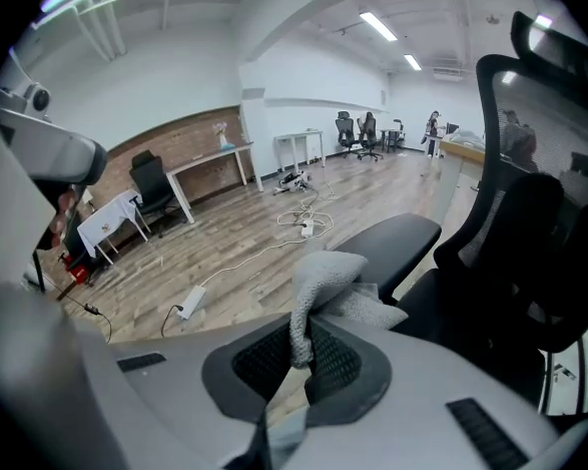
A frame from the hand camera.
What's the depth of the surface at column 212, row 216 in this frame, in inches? 74.0in.
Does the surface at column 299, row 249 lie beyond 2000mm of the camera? No.
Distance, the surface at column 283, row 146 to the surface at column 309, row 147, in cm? 72.1cm.
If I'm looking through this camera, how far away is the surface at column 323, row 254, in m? 0.129m.
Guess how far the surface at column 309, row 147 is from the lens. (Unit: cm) 323.8cm.
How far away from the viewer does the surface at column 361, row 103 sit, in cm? 333.2cm.
